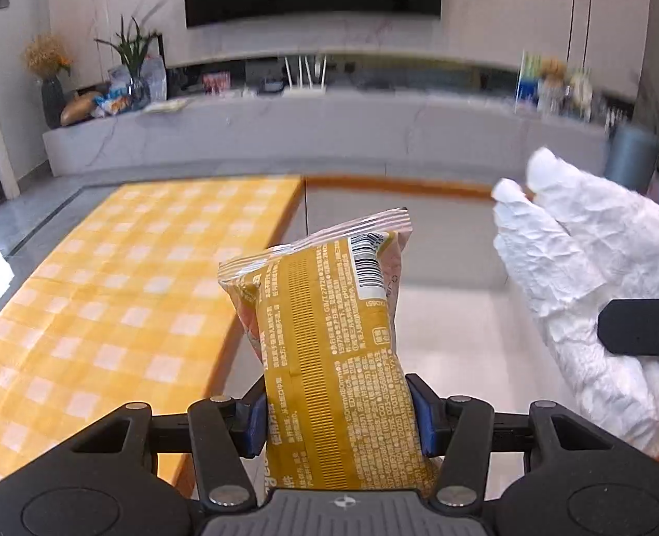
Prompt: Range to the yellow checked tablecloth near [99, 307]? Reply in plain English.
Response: Roughly 38.5 centimetres.

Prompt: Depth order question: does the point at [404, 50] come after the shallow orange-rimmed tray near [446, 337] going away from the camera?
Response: Yes.

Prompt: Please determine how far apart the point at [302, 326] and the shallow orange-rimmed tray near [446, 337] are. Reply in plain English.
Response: It's about 23.4 centimetres.

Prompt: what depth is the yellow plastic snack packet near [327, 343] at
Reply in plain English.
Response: I'd estimate 12.4 centimetres.

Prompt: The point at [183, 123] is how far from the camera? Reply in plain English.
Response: Depth: 173.9 centimetres.

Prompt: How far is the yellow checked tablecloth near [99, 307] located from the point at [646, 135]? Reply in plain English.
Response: ~194.4 centimetres

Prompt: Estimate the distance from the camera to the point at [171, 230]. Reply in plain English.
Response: 50.5 centimetres.

